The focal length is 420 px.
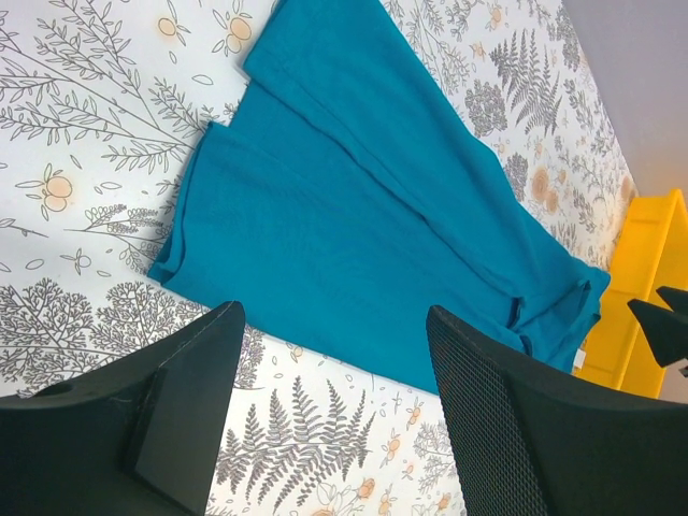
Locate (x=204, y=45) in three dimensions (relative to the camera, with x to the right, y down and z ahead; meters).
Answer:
(-0.071, -0.117, 0.227)

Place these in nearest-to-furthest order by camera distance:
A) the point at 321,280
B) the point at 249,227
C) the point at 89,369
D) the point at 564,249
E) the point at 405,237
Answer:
1. the point at 89,369
2. the point at 249,227
3. the point at 321,280
4. the point at 405,237
5. the point at 564,249

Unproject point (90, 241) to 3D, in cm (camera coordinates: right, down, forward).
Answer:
(-12.0, -1.0, 20.6)

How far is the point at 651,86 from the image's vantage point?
54.7 centimetres

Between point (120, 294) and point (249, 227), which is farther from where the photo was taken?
point (249, 227)

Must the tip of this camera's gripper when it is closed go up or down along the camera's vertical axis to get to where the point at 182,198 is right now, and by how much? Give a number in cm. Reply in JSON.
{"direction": "up", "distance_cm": 5.2}

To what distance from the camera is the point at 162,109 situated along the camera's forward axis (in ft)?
0.71

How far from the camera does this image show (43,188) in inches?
7.50

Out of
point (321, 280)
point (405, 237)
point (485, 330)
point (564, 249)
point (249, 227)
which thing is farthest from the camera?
point (564, 249)

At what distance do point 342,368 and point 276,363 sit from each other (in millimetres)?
62

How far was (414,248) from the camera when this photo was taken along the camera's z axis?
0.35 m

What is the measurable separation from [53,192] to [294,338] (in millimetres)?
162

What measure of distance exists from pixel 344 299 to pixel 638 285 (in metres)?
0.55

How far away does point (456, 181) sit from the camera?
1.217 feet

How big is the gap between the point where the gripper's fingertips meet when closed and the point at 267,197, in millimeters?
131

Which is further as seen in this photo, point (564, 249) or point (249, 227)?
point (564, 249)

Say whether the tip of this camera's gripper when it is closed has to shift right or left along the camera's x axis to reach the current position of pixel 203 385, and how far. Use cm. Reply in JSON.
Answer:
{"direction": "left", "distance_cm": 3.2}

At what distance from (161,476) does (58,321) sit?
156mm

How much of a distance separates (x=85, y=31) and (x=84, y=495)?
0.21 metres

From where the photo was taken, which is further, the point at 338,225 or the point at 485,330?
the point at 485,330

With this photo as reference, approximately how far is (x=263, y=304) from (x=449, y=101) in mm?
240

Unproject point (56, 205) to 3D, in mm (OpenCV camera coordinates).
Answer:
(-130, -26, 195)

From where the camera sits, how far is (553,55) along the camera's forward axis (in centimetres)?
46.4

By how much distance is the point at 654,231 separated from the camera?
0.64 meters

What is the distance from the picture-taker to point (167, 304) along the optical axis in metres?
0.23

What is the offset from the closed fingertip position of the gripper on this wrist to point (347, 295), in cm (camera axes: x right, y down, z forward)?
(1.0, 0.7, 16.4)

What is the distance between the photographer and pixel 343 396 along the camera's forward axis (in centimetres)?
33.1
